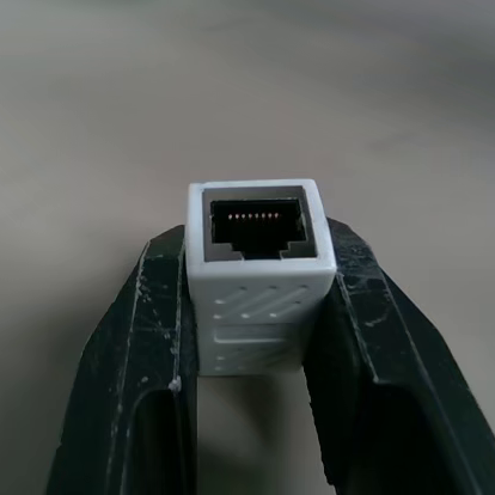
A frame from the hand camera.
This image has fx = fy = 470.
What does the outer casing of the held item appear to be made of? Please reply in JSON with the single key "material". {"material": "plastic"}
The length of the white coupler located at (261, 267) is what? 3.3 centimeters
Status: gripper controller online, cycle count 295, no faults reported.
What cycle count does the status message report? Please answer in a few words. 295 cycles
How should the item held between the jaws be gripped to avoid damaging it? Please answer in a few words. Gently, by its outer sides
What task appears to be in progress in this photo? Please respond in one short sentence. A gripper is holding a white network coupler above a plain surface.
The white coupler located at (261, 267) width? 2.1 centimeters
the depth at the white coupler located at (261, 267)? 6.9 centimeters
